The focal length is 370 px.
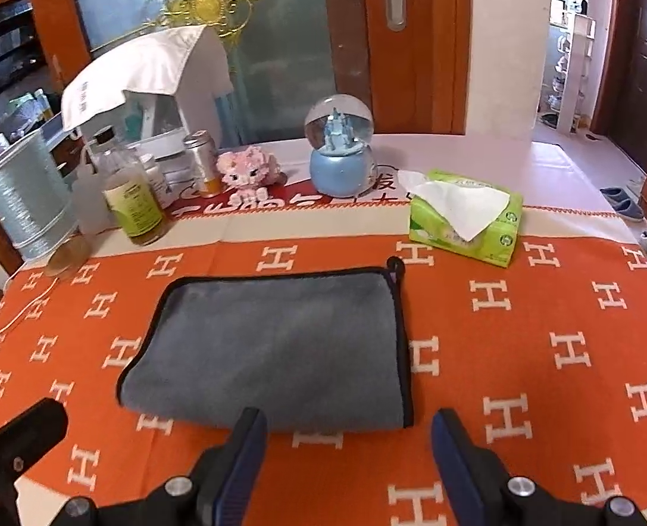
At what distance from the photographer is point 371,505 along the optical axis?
24.5 cm

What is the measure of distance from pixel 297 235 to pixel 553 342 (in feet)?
1.15

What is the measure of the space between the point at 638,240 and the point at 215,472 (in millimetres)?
2099

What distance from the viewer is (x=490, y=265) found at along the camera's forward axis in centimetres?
41.6

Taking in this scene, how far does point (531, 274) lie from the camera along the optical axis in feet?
1.31

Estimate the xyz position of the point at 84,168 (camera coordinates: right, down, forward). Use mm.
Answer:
(-439, -191, 554)

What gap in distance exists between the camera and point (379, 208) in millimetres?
521

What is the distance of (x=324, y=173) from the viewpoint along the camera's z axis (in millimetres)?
530

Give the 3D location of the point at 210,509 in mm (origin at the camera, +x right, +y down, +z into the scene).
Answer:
(-28, 56, 69)

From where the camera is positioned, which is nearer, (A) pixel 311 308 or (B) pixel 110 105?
(A) pixel 311 308

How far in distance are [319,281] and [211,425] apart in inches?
7.82

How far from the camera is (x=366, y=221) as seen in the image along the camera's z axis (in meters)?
0.50

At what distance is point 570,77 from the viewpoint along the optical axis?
2.08m

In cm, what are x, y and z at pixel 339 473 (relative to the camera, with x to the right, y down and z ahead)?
(1.2, 17.5, 26.9)

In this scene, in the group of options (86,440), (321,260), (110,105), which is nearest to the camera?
(86,440)

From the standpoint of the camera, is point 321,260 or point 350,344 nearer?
point 350,344

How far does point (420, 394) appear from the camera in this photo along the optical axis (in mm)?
312

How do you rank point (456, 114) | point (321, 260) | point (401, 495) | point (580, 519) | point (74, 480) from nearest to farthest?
point (580, 519) → point (401, 495) → point (74, 480) → point (321, 260) → point (456, 114)

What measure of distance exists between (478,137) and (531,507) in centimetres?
75.2

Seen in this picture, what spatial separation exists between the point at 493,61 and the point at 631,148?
2631 millimetres

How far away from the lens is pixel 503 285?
0.39m

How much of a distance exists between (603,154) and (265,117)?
2650 millimetres

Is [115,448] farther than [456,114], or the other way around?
[456,114]
